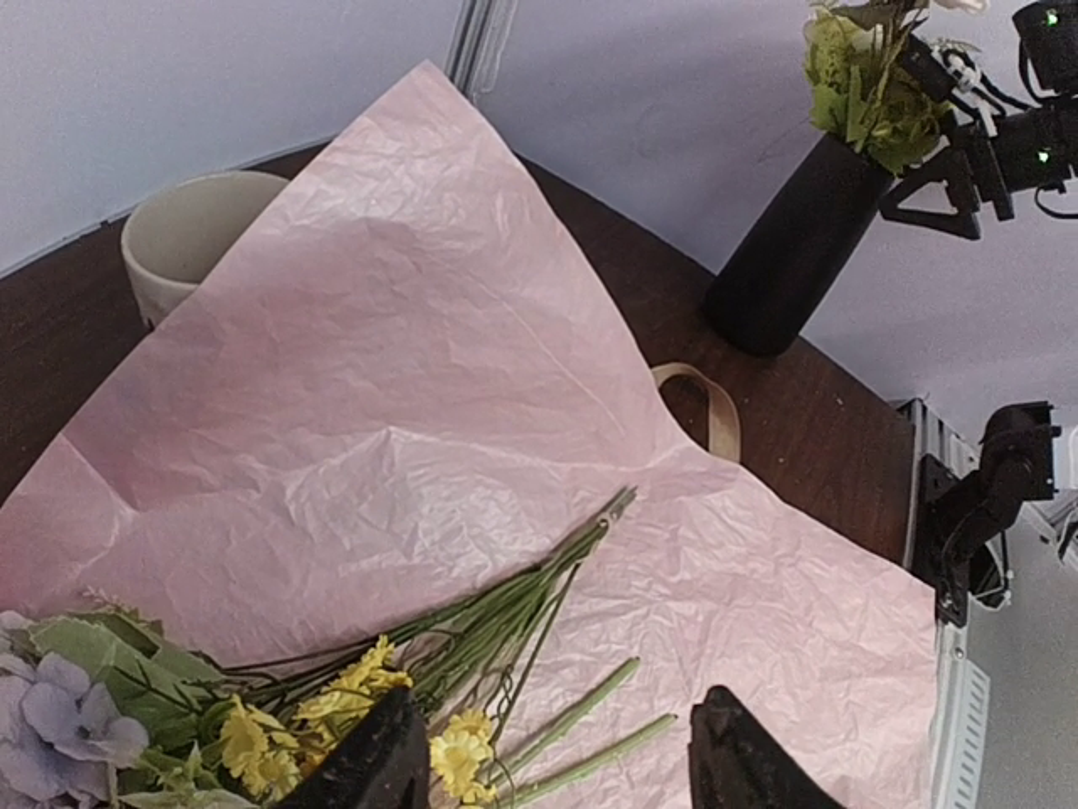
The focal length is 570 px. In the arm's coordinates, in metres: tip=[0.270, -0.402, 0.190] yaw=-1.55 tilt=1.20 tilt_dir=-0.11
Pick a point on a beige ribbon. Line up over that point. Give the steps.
Beige ribbon: at (725, 425)
Where the gripper would land: (452, 784)
Offset right in the image ≈ 0.191 m
Offset up in the image ≈ 0.268 m
Image right, in the arm's axes = (cos(yaw), sin(yaw)) = (cos(-1.55), sin(-1.55)) = (0.021, -1.000)
Image up, in the arm's axes = (-sin(yaw), cos(yaw)) = (1.000, 0.021)
Move = offset right · image right + offset up · image up = 0.191 · (0.021, -1.000) + 0.268 · (1.000, 0.021) = (0.272, -0.185) m
Target = tip + move = (0.270, -0.402) + (0.272, -0.185) = (0.542, -0.587) m
Length of the move = √(0.272² + (-0.185)²) = 0.329 m
Already lined up (within 0.02 m)? 0.329 ≥ 0.02, so no
